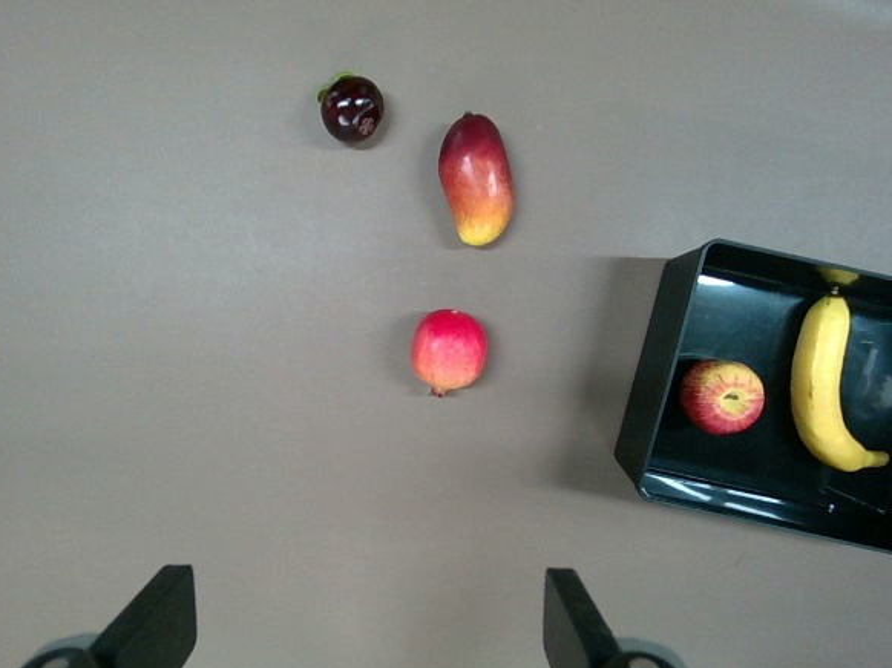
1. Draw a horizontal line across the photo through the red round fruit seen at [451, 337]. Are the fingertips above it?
No.
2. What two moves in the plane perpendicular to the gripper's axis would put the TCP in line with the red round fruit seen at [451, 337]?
5.2 cm right and 6.1 cm up.
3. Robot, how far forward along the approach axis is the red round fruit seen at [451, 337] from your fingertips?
40.6 cm.
